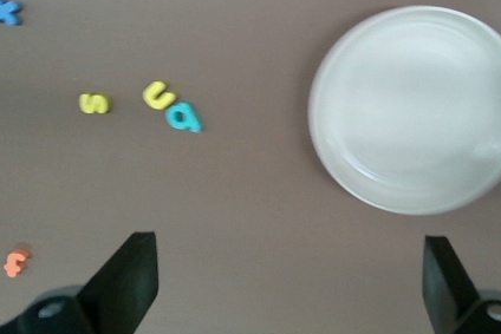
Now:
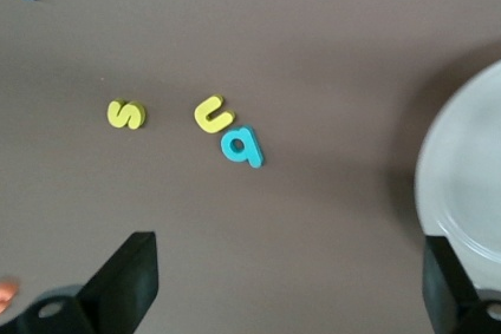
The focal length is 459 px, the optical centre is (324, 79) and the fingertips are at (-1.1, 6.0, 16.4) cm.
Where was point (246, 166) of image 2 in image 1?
[189, 132]
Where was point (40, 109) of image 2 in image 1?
[30, 107]
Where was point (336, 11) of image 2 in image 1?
[239, 5]
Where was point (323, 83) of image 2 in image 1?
[237, 61]
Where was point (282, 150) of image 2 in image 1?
[214, 116]
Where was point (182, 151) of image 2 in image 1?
[139, 127]
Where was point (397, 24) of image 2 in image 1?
[285, 9]
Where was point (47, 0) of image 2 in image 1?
[27, 24]
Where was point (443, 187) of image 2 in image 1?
[335, 130]
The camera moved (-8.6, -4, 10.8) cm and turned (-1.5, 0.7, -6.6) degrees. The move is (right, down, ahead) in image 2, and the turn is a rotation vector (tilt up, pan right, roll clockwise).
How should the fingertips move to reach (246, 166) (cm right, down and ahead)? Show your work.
Same point in image 1: (189, 132)
Lens distortion: small
Without the rotation = (189, 132) rotated by (1.5, -0.7, 6.6) degrees = (179, 104)
Parallax in x = 179 - 246 = -67 px
Pixels from centre = 179 - 324 = -145 px
Depth = (focal length * move right - pixels from centre * move ahead) / parallax = (459 * (-8.6) - (-145) * 10.8) / (-67) = (-3947.4 - (-1566)) / (-67) = -2381.4 / (-67) = 35.5 cm
Right of the camera = (x - centre x) * depth / focal length = (246 - 324) * 35.5 / 459 = -6.0 cm
Down from the camera = (y - centre y) * depth / focal length = (166 - 79) * 35.5 / 459 = 6.7 cm
From the fingertips = (right, down, depth) - fingertips = (-6.0, 6.7, 35.5) - (-1.1, 6.0, 16.4) = (-4.9, 0.7, 19.1) cm
Would closing now pinch that exact spot? no
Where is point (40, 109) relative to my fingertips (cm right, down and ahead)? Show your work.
Same point in image 1: (30, 107)
Lens distortion: small
Without the rotation = (30, 107) rotated by (1.5, -0.7, 6.6) degrees = (22, 61)
Parallax in y = 61 - 109 = -48 px
Pixels from centre = 61 - 79 = -18 px
Depth = (focal length * move down - pixels from centre * move ahead) / parallax = (459 * (-4) - (-18) * 10.8) / (-48) = (-1836 - (-194.4)) / (-48) = -1641.6 / (-48) = 34.2 cm
Right of the camera: about -21.4 cm
Down from the camera: about 2.2 cm
From the fingertips = (right, down, depth) - fingertips = (-21.4, 2.2, 34.2) - (-1.1, 6.0, 16.4) = (-20.3, -3.8, 17.8) cm
Would closing now pinch that exact spot? no
